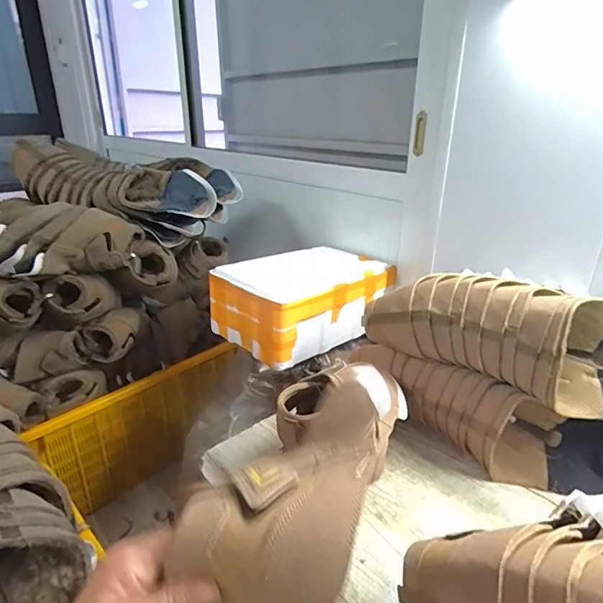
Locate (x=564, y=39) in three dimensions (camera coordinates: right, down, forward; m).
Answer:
(0.431, -0.428, 0.701)

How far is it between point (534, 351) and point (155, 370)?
39.61 inches

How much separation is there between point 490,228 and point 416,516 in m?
0.572

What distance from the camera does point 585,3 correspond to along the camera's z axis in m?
0.661

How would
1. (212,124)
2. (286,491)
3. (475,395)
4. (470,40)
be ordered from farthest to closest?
(212,124)
(470,40)
(475,395)
(286,491)

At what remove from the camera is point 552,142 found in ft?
2.477

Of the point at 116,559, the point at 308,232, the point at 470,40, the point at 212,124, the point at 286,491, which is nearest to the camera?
the point at 116,559

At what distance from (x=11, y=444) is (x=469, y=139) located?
0.983 m

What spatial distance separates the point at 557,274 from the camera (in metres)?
0.798

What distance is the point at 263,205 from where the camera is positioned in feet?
5.061

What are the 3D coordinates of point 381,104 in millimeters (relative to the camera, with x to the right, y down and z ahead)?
(353, -873, 1899)

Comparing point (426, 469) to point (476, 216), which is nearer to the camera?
point (426, 469)

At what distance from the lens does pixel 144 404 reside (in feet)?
4.136

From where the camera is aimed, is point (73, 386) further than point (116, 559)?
Yes

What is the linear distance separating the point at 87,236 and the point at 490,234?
0.870 m

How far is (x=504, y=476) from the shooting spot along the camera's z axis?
2.341 ft

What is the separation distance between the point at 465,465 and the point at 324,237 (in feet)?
3.260

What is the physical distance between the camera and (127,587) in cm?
24.9

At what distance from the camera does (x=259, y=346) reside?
3.093 ft

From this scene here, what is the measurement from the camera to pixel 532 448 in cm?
73.3

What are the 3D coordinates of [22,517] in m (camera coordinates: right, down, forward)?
(-0.365, 0.283, 0.560)

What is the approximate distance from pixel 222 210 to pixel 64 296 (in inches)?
18.91
